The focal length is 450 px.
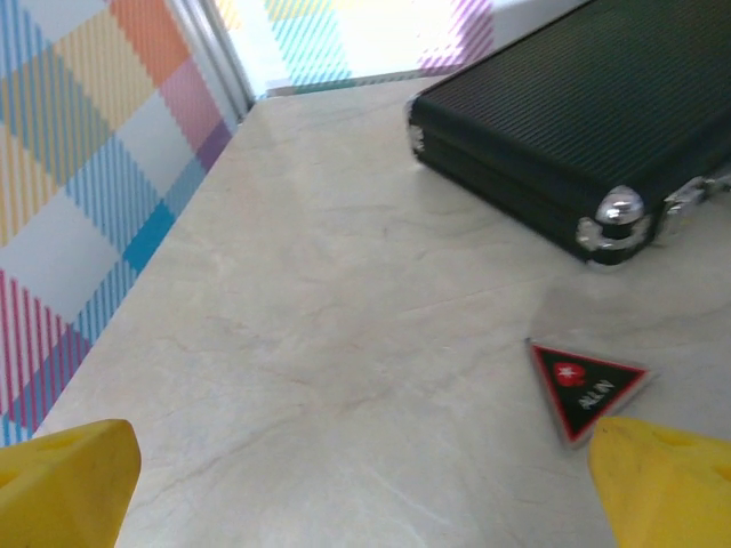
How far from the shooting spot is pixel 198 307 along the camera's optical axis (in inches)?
14.19

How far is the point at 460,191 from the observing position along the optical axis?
0.376 metres

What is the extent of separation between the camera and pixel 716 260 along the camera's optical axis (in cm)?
27.6

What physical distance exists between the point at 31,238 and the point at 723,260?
0.512 metres

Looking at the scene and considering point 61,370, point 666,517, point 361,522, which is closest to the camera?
point 666,517

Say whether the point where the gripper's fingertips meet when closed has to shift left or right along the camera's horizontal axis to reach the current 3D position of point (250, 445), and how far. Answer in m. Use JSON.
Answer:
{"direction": "left", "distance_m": 0.066}

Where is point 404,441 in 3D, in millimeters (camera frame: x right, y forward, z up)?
(26, 250, -93)

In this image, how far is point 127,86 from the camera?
1.535 ft

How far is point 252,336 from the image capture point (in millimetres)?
327

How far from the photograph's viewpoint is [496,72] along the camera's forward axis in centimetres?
36.1

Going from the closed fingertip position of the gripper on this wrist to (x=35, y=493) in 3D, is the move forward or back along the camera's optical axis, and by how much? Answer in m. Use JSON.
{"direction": "back", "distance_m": 0.026}

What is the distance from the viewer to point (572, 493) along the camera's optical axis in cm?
21.3

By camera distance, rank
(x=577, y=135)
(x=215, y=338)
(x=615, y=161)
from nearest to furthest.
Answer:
(x=615, y=161) < (x=577, y=135) < (x=215, y=338)

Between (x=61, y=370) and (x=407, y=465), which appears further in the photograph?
(x=61, y=370)

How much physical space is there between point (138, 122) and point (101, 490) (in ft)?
1.606

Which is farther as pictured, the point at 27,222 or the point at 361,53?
the point at 361,53

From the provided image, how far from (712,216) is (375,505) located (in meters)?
0.286

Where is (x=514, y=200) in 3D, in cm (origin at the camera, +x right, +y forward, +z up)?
(10.8, 31.2, 5.2)

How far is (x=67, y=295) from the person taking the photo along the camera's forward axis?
0.406 metres

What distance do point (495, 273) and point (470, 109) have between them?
126 millimetres

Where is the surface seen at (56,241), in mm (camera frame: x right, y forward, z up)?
(-269, 395, 30)

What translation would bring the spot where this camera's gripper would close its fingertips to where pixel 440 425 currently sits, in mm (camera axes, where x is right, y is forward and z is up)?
(45, 158, -49)

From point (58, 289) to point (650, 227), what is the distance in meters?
0.463

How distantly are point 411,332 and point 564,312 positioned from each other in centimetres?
9.6

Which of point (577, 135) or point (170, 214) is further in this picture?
point (170, 214)

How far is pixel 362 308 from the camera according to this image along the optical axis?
31.9 cm

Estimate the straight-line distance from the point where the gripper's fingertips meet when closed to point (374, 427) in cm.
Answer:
17.5
